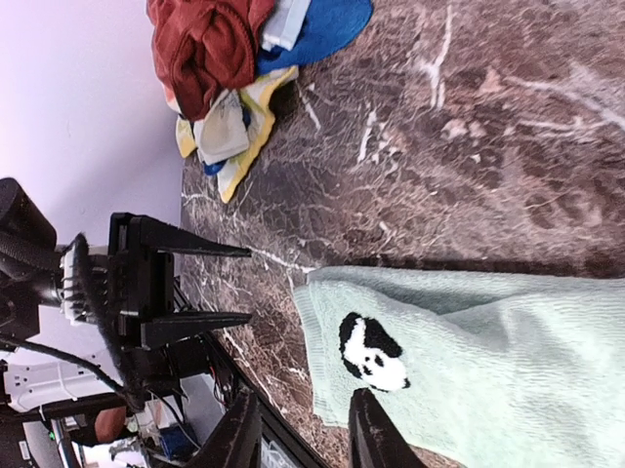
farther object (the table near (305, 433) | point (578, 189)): table near (305, 433)
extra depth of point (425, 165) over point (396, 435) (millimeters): 130
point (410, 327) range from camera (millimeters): 171
